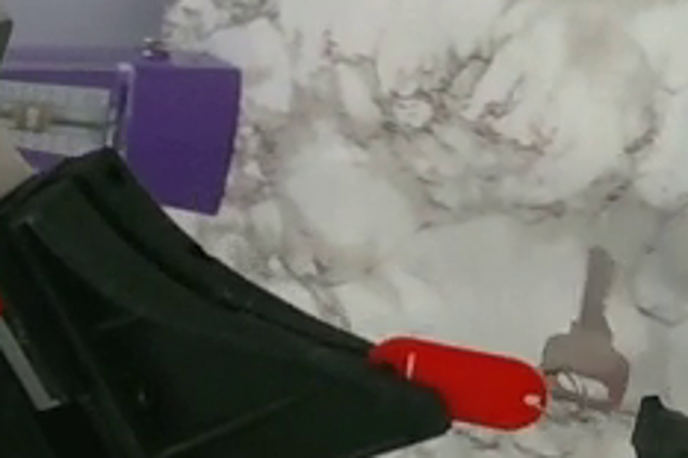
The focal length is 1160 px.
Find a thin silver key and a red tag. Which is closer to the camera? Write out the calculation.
Thin silver key: at (586, 370), depth ≈ 42.9 cm
Red tag: at (488, 388), depth ≈ 30.5 cm
Comparison: 30.5 < 42.9
Answer: red tag
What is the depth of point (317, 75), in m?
0.618
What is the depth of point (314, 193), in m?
0.616
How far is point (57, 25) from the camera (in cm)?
82.2
